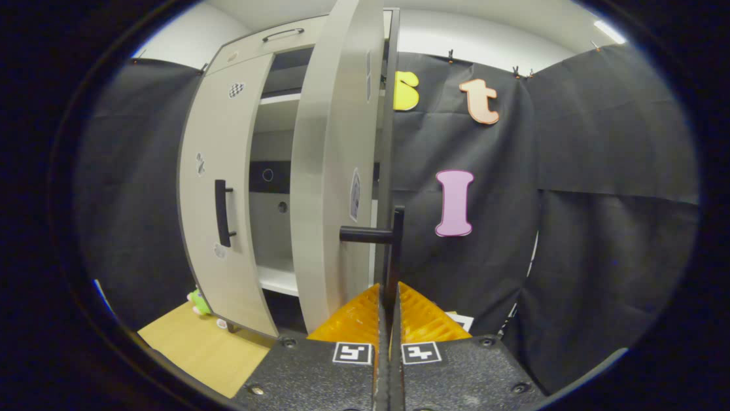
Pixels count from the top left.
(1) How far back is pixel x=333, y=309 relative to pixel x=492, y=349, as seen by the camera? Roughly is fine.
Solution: That's about 6 centimetres.
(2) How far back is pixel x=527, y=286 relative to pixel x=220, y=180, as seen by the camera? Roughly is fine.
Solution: That's about 45 centimetres.
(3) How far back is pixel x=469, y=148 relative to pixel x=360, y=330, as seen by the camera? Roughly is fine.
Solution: That's about 70 centimetres.
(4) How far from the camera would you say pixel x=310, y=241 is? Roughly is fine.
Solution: That's 9 centimetres.
